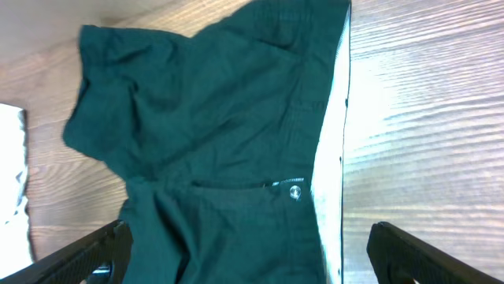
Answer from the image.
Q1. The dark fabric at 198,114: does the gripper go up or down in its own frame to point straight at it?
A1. Down.

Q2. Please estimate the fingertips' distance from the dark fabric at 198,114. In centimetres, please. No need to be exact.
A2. About 31 centimeters.

